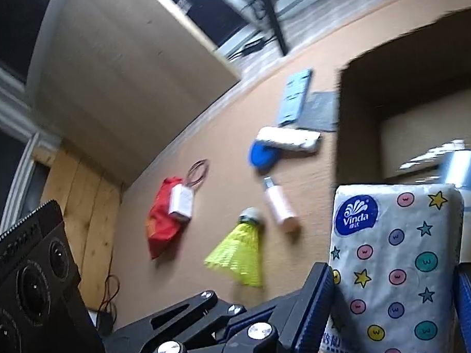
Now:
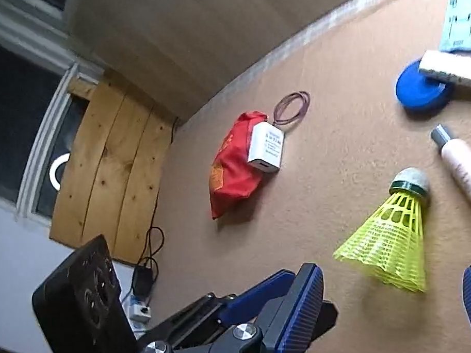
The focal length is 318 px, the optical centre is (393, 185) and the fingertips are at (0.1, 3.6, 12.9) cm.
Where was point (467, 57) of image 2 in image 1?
[287, 127]
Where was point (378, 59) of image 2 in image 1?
[247, 131]
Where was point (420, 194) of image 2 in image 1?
[255, 223]
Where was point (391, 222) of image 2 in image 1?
[238, 242]
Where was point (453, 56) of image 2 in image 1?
[278, 128]
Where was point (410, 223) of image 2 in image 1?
[250, 242]
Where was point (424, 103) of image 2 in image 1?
[262, 163]
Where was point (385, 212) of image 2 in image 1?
[234, 236]
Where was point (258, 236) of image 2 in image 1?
[180, 269]
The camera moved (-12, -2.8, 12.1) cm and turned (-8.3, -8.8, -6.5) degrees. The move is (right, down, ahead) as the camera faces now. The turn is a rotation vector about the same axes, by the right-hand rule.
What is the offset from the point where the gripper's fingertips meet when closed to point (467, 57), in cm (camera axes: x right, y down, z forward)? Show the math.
In image 1: (287, 127)
Lens distortion: too large to triangulate
Estimated depth ≈ 23.3 cm
Right of the camera ≈ 5.8 cm
Down from the camera ≈ -10.1 cm
Offset = (right, down, depth) − fingertips = (5.8, -10.1, 23.3) − (0.1, 3.6, 12.9) = (5.7, -13.7, 10.4) cm
Between the fingers? no
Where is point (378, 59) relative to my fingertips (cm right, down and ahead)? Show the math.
In image 1: (247, 131)
Lens distortion: too large to triangulate
Estimated depth ≈ 31.8 cm
Right of the camera ≈ -1.6 cm
Down from the camera ≈ -13.4 cm
Offset = (right, down, depth) − fingertips = (-1.6, -13.4, 31.8) − (0.1, 3.6, 12.9) = (-1.7, -17.0, 18.9) cm
Between the fingers? no
